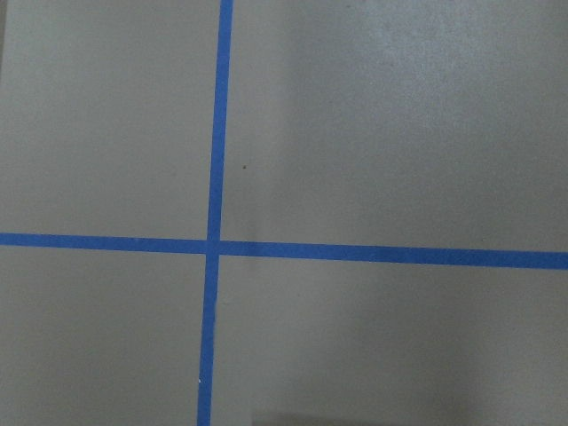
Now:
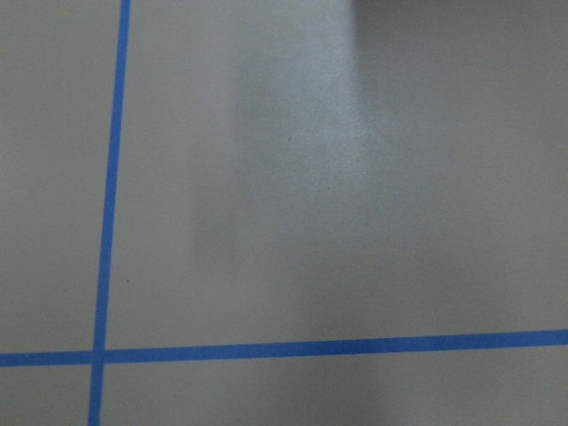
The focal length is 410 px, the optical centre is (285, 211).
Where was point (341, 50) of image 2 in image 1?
out of view
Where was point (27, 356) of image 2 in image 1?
[138, 241]
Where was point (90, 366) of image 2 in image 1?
[204, 256]
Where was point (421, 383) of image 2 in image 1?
out of view
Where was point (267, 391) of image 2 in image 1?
[404, 299]
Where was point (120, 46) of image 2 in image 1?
out of view
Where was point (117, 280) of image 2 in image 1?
[233, 166]
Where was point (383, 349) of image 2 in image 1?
[554, 264]
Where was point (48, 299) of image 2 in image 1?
[158, 184]
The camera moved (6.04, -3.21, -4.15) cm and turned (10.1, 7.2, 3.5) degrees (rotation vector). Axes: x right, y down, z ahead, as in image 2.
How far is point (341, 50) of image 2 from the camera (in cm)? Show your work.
In image 1: out of view, so can't triangulate
Estimated depth: about 35.4 cm
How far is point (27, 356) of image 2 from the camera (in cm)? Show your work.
In image 1: (138, 241)
Lens distortion: small
Without the rotation = (138, 241) rotated by (-10.1, -7.2, -3.5) degrees = (75, 331)
Parallax in x = 75 - 27 = 48 px
Pixels from centre = 75 - 285 = -210 px
Depth = (focal length * move right - pixels from centre * move ahead) / parallax = (410 * 6.04 - (-210) * (-4.15)) / 48 = (2476.4 - 871.5) / 48 = 1604.9 / 48 = 33.4 cm
